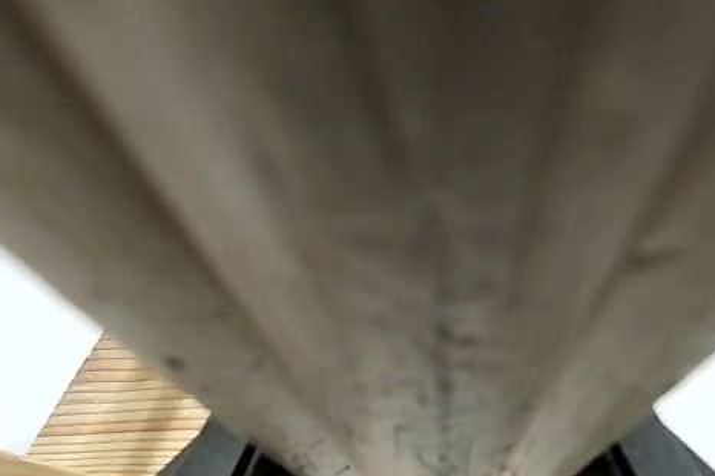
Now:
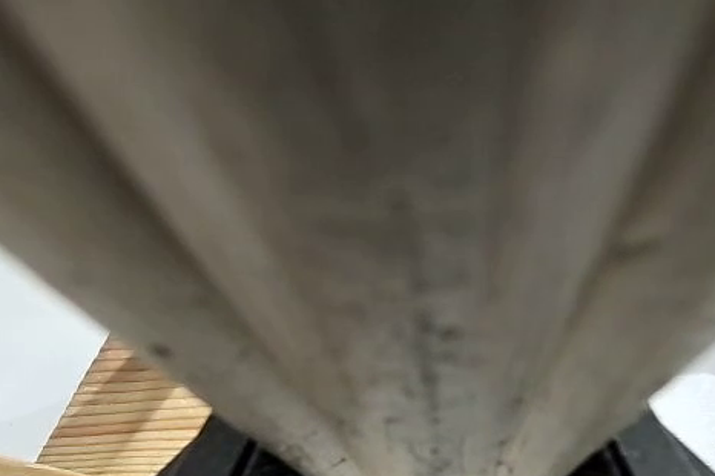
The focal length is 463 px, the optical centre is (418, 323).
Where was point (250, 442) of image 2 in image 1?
on the gripper
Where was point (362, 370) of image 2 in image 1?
moved
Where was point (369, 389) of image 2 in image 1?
moved
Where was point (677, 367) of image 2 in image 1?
on the gripper
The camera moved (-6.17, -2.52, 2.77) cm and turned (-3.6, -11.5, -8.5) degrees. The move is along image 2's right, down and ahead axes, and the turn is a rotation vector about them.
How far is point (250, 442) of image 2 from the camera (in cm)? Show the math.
Same point in image 1: it moves with the camera, so can't triangulate
Depth: about 6.6 cm
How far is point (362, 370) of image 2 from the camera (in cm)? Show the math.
Same point in image 1: it moved, so can't triangulate
Depth: about 5.0 cm
